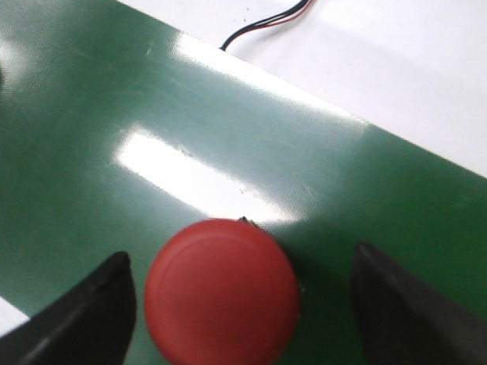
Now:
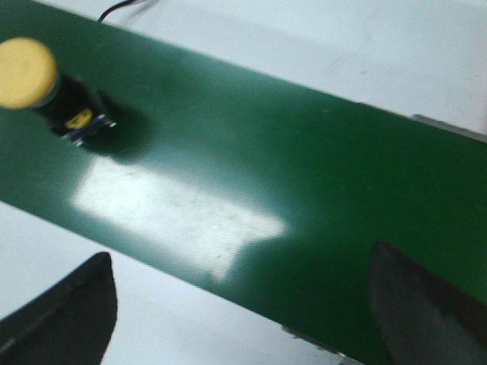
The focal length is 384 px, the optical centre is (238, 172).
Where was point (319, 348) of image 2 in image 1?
out of view
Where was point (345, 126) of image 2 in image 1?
out of view
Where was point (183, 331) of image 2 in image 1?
out of view
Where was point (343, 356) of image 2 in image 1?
out of view
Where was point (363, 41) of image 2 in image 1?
out of view
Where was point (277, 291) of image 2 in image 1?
out of view
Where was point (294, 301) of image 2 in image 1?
out of view
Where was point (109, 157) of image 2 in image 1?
hidden
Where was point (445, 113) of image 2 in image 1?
out of view
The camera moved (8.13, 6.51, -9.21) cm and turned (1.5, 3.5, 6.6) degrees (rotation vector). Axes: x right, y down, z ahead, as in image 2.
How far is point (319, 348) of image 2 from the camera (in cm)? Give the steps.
Match in image 1: out of view, so can't triangulate
Depth ≈ 28.4 cm
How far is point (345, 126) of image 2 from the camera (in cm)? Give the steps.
Match in image 1: out of view, so can't triangulate
Depth ≈ 24.7 cm
